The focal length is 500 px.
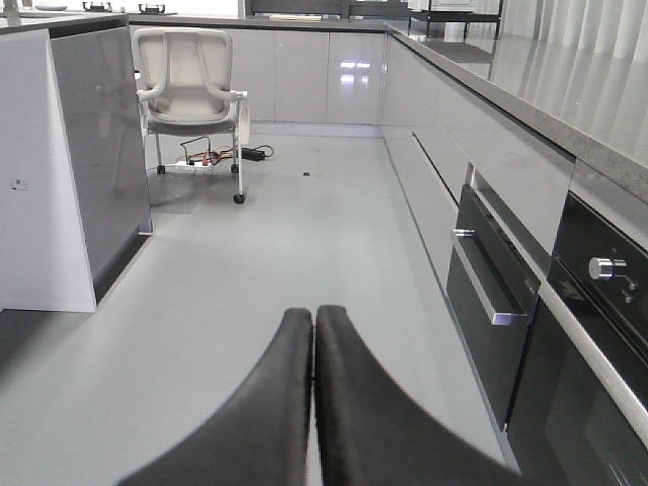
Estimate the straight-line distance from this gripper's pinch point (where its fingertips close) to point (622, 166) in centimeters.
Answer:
70.6

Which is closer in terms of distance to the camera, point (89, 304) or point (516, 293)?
point (516, 293)

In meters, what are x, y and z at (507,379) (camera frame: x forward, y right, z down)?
(1.105, 0.430, 0.348)

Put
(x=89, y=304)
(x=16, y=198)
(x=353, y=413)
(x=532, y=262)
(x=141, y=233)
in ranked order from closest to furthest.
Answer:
(x=353, y=413), (x=532, y=262), (x=16, y=198), (x=89, y=304), (x=141, y=233)

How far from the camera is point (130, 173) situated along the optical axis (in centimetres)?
198.8

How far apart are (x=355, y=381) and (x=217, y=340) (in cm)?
155.7

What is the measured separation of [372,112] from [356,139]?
0.231 metres

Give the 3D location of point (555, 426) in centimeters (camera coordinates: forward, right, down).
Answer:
(87.5, 42.4, 35.8)

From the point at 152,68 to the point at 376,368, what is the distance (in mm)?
2421

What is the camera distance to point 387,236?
227.8 centimetres

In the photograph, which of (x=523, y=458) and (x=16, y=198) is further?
(x=16, y=198)

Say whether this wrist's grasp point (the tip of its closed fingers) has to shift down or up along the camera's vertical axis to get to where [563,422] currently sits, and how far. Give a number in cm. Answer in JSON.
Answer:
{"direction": "down", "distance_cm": 30.9}

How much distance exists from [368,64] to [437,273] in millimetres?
2252

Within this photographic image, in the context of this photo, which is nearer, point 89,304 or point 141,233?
point 89,304

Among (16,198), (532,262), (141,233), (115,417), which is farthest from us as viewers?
(141,233)

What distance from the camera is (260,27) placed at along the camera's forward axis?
140.80 inches

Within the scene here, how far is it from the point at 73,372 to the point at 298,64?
279.9 centimetres

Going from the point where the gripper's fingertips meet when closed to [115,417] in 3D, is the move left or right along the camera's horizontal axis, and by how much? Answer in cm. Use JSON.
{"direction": "left", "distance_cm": 49.7}

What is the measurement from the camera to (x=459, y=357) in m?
1.516

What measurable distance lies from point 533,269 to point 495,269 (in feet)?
0.765

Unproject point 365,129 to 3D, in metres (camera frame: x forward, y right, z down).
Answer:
(3.883, 0.414, -0.714)

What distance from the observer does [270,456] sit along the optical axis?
0.062 m

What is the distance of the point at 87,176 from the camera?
5.342 ft

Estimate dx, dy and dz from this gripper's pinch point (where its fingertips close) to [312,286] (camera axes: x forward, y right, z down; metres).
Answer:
(1.760, 0.002, 0.216)

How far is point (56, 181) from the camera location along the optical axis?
1.527m

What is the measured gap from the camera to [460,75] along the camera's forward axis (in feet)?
4.919

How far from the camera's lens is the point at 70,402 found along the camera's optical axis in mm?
1327
